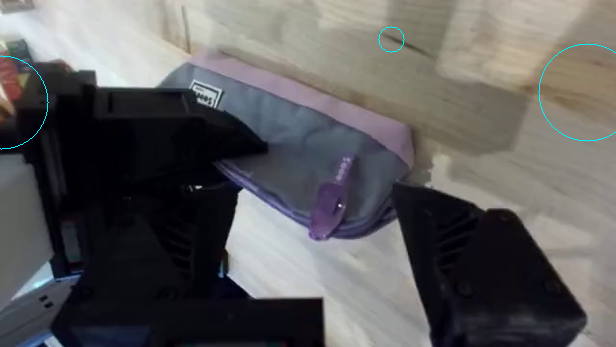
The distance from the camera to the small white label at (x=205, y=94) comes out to 28 centimeters.
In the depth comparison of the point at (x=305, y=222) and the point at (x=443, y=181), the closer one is the point at (x=305, y=222).
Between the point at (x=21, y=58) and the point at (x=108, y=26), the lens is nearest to the point at (x=108, y=26).
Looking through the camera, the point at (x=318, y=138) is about 23 centimeters away.
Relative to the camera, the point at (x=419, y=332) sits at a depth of 35 centimeters.
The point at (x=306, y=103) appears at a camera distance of 25 centimeters.
